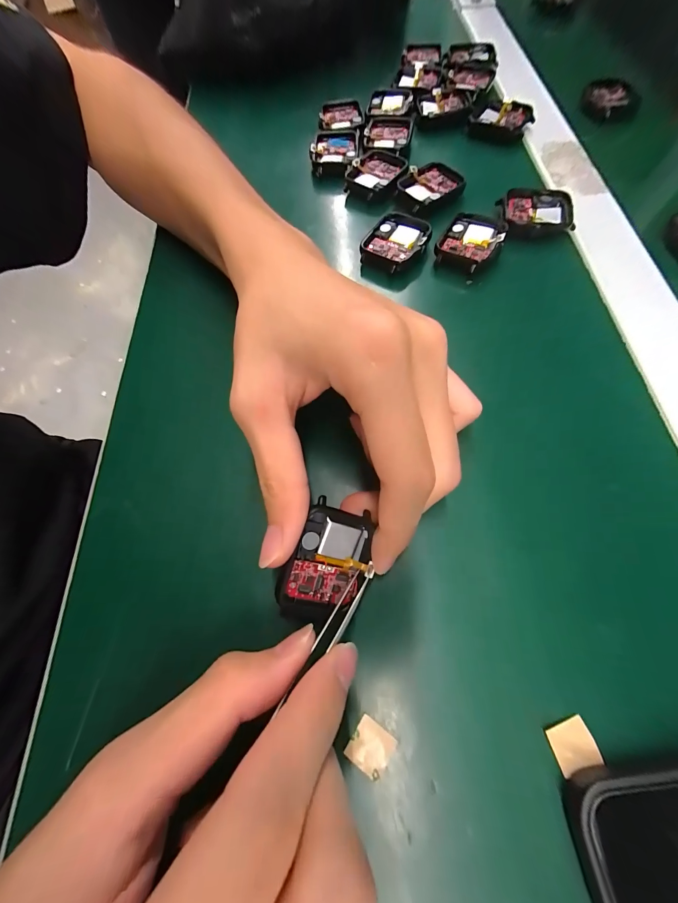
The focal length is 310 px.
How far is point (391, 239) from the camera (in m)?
0.201
